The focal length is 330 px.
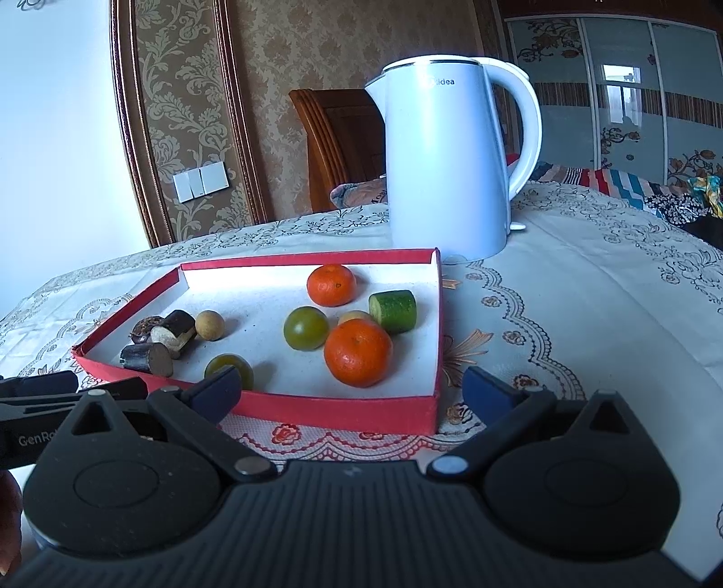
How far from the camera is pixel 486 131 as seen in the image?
1.051ft

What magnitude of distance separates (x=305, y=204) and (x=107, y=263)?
0.810 metres

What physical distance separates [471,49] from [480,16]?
46.8 cm

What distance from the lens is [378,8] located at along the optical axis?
4.306 ft

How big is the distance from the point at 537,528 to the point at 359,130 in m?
1.406

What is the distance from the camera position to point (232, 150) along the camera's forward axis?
0.997 metres

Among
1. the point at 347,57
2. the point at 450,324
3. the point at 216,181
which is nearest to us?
the point at 450,324

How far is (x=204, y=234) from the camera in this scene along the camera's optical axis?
0.999m

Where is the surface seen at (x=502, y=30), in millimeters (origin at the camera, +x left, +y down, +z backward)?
(-1487, -2508, -2354)

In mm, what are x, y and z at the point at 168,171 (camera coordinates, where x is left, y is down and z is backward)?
(548, -344, -865)

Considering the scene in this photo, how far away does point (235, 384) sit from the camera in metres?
0.119

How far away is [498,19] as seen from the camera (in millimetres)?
2294

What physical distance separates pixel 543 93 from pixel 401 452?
3731 mm

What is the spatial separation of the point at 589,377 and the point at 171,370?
1.031ft

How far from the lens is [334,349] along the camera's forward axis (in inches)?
8.04

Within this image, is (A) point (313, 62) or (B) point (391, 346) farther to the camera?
(A) point (313, 62)

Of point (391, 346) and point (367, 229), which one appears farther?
point (367, 229)

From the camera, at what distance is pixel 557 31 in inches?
83.56

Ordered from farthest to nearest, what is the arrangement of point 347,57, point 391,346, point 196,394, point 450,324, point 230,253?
1. point 347,57
2. point 230,253
3. point 450,324
4. point 391,346
5. point 196,394

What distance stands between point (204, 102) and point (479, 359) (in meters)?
1.070

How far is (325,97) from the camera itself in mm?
1186

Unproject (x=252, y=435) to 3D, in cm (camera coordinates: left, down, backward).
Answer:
(6.1, 9.2, -18.8)
